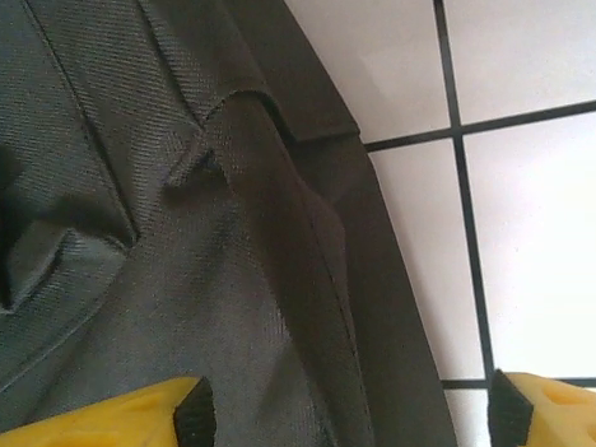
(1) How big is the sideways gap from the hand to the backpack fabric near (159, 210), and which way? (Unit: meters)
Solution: Relative to the jaws, the side-to-side position of the backpack fabric near (159, 210) is 0.069 meters to the left.
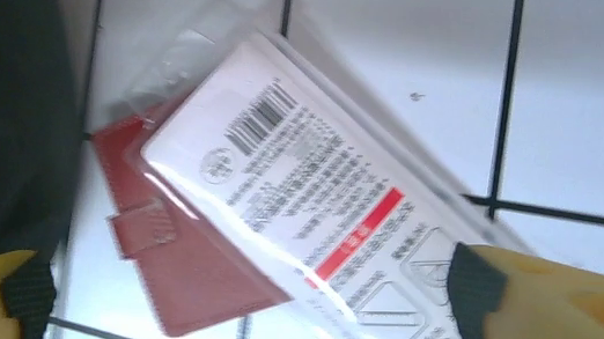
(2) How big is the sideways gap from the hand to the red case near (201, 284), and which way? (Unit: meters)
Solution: Relative to the jaws, the side-to-side position of the red case near (201, 284) is 0.019 meters to the left.
